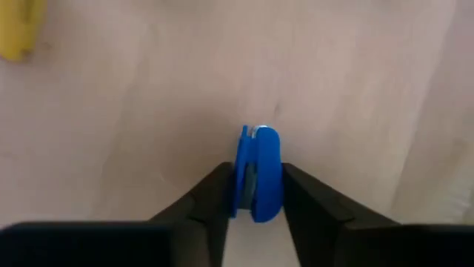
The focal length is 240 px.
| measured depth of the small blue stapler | 0.095 metres |
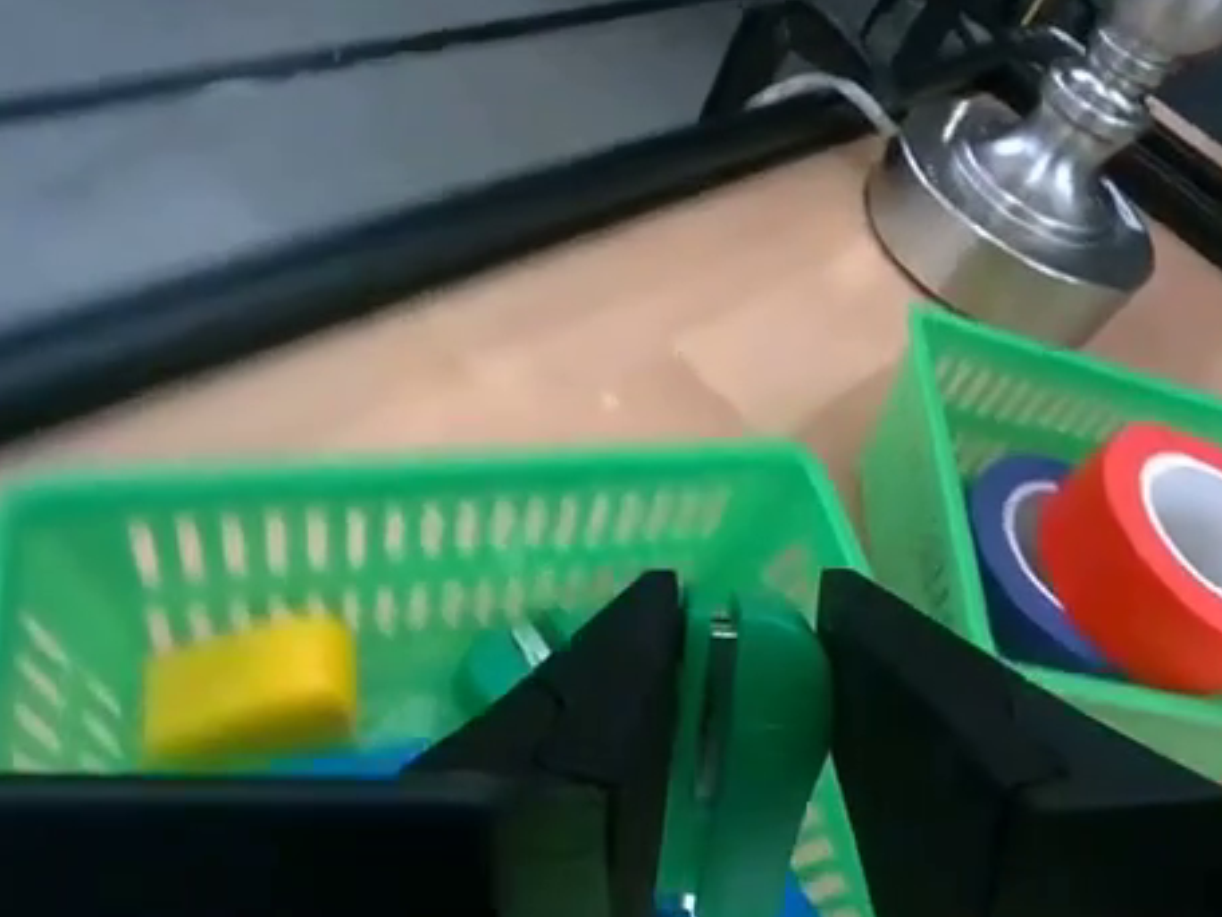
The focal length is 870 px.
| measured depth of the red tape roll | 0.197 metres |
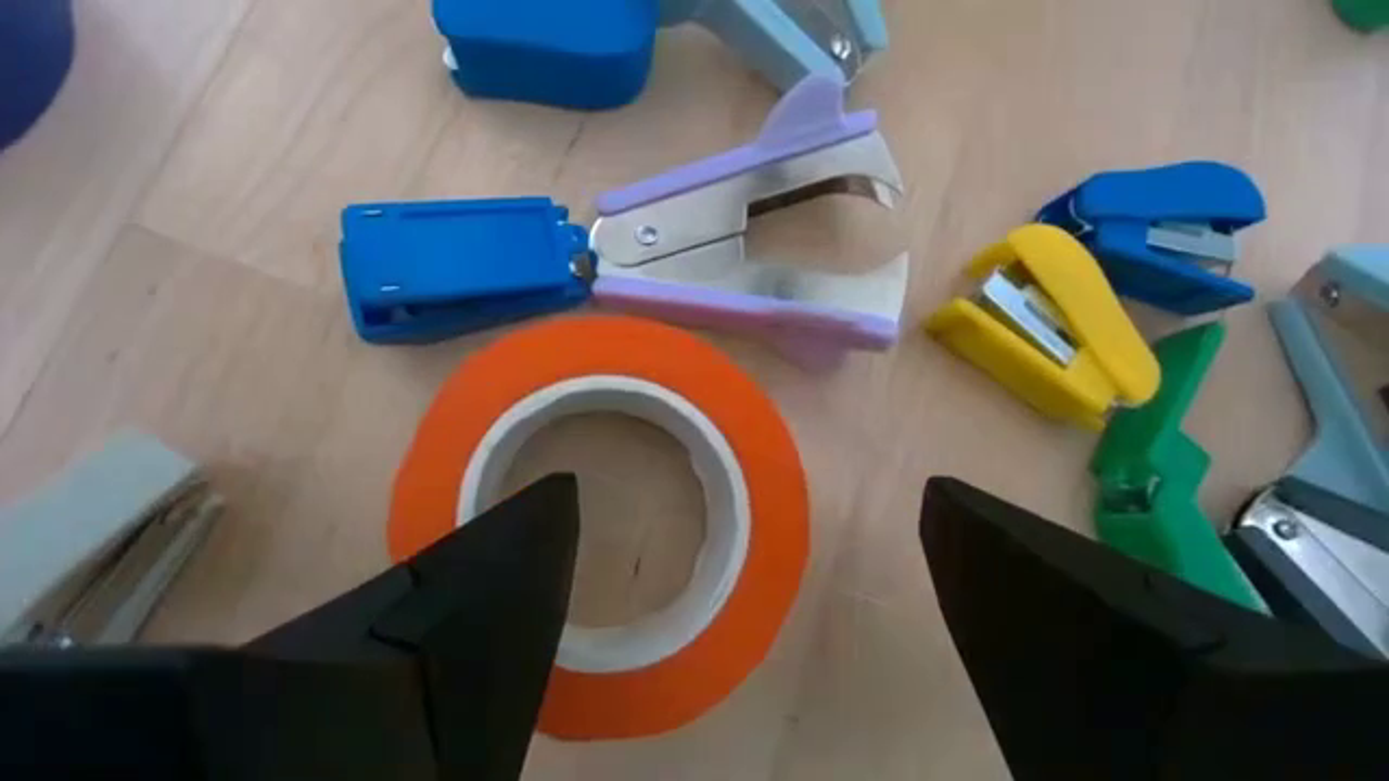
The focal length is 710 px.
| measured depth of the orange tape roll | 0.127 metres |
